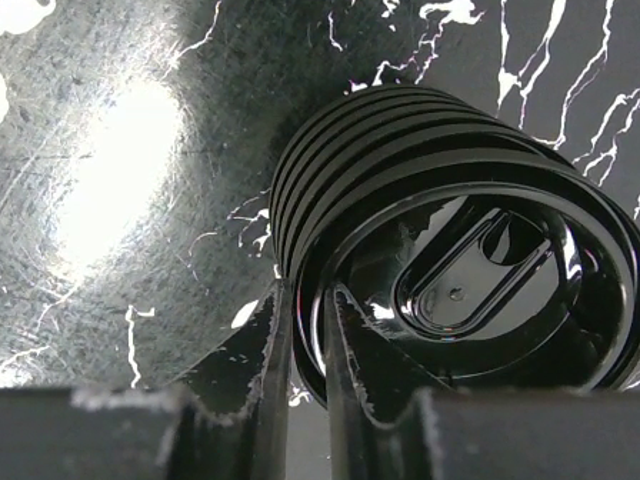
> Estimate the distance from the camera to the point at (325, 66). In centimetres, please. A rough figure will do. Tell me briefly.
I'd say 20 cm.
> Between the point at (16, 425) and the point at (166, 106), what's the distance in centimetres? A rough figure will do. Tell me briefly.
That's roughly 18 cm.
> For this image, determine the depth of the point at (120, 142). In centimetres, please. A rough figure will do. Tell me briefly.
Roughly 20 cm.
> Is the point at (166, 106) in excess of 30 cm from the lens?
no
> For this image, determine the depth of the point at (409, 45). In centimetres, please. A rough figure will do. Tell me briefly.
Roughly 20 cm.
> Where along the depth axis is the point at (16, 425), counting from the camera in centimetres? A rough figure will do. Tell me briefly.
I'd say 3 cm.
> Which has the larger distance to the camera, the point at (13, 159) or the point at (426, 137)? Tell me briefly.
The point at (13, 159) is further.
